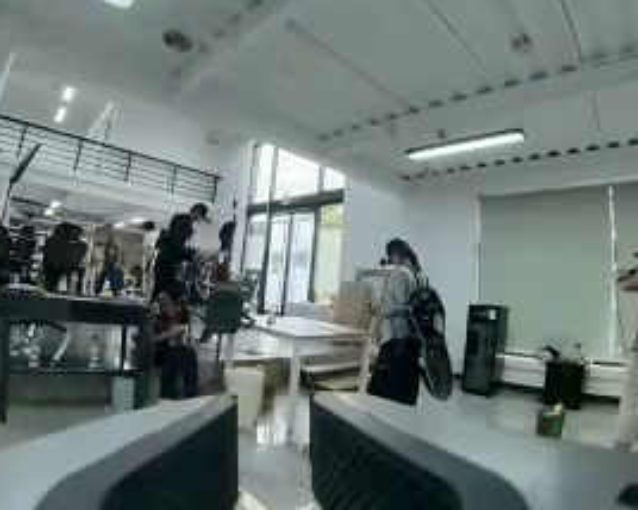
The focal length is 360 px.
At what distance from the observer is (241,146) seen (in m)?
5.164

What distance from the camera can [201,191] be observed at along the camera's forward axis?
189.09 inches

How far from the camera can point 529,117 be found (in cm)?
328.6

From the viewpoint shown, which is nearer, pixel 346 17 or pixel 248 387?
pixel 346 17

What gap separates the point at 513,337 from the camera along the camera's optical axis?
4.606m

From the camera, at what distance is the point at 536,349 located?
4.396 meters

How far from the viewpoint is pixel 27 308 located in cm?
190.3

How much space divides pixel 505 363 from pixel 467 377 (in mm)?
624

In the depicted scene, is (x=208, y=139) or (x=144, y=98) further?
(x=208, y=139)

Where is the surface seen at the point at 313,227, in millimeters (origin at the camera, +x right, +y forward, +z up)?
(-82, 5192, 395)

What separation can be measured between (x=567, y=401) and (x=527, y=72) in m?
3.447

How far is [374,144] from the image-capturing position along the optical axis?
3826mm

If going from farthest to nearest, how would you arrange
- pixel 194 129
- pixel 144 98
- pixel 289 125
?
pixel 194 129, pixel 289 125, pixel 144 98

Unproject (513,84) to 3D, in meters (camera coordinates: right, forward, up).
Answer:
(1.695, 2.733, 1.414)

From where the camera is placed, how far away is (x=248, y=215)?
203.40 inches

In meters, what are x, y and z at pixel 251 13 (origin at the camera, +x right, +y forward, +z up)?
(-0.427, 2.075, 1.628)

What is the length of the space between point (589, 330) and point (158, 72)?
560.0 cm

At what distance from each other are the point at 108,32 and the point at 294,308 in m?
4.070

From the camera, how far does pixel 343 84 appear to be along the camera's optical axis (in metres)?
3.037

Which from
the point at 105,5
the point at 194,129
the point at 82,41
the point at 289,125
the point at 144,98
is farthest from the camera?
the point at 194,129

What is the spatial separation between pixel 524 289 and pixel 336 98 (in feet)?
11.422

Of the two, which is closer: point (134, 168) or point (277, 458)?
point (277, 458)

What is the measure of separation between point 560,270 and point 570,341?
2.968ft
